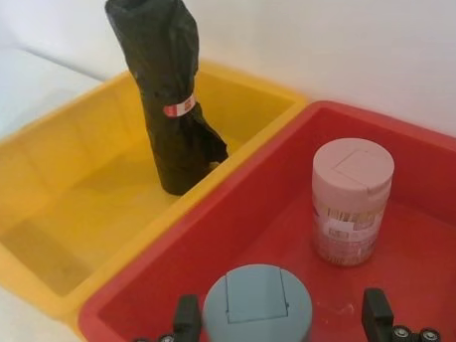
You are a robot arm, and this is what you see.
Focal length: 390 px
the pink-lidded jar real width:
4.5 cm
